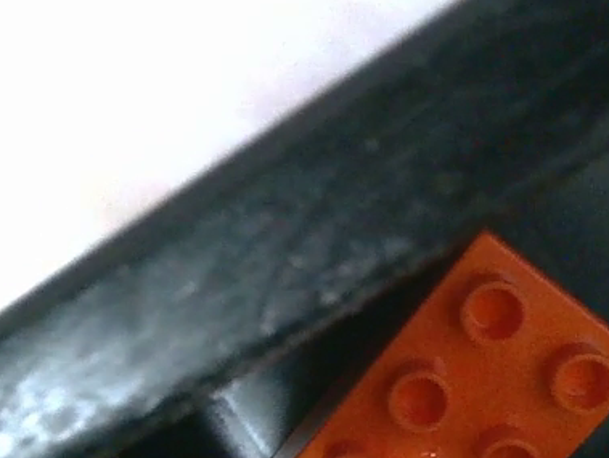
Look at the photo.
1. Distance of the orange-red brick at (449, 453) from the lens? Reply in plain English. If it isn't there, say 'absent'.
The camera is 87 millimetres from the orange-red brick at (449, 453).
2. Find the distance between the spot at (312, 380) and the spot at (28, 134). Reply in plain English.
My estimate is 66 millimetres.
3. Now find how far the spot at (506, 447) is from the spot at (143, 5). Reply in plain English.
Roughly 91 millimetres.
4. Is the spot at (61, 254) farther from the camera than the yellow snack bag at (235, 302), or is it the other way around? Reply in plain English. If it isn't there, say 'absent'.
absent
